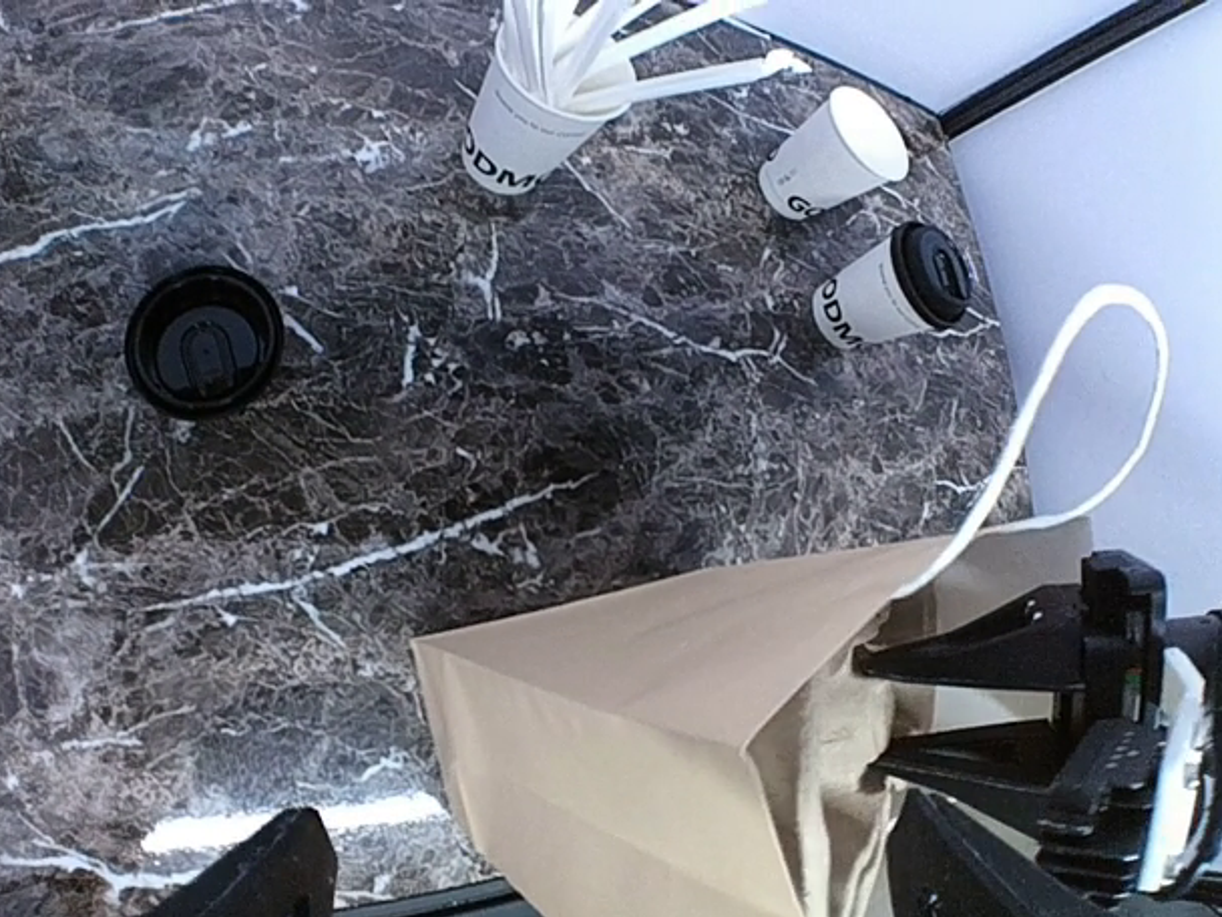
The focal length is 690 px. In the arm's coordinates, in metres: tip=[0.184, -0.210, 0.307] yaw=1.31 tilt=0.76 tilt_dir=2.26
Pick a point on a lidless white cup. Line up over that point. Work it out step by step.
Lidless white cup: at (519, 139)
Spot straight below the gripper: (350, 675)
Error right in the picture ≈ 0.066 m
Error up in the picture ≈ 0.302 m
Picture right, in the arm's axes = (cos(yaw), sin(yaw)) = (cos(1.31), sin(1.31)) = (0.258, 0.966)
Picture up, in the arm's axes = (-sin(yaw), cos(yaw)) = (-0.966, 0.258)
Move = error right × picture right + error up × picture up = 0.066 × (0.258, 0.966) + 0.302 × (-0.966, 0.258) = (-0.275, 0.142) m
Goal = tip + move = (0.184, -0.210) + (-0.275, 0.142) = (-0.091, -0.068) m
Distance to move = √((-0.275)² + 0.142²) = 0.309 m
Lined up before moving (within 0.02 m)? 0.309 ≥ 0.02, so no
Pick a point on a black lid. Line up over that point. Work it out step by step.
Black lid: at (206, 332)
Spot straight below the gripper: (350, 675)
Error right in the picture ≈ -0.094 m
Error up in the picture ≈ 0.184 m
Picture right, in the arm's axes = (cos(yaw), sin(yaw)) = (cos(1.31), sin(1.31)) = (0.258, 0.966)
Picture up, in the arm's axes = (-sin(yaw), cos(yaw)) = (-0.966, 0.258)
Move = error right × picture right + error up × picture up = -0.094 × (0.258, 0.966) + 0.184 × (-0.966, 0.258) = (-0.202, -0.043) m
Goal = tip + move = (0.184, -0.210) + (-0.202, -0.043) = (-0.018, -0.253) m
Distance to move = √((-0.202)² + (-0.043)²) = 0.207 m
Lined up before moving (within 0.02 m)? 0.207 ≥ 0.02, so no
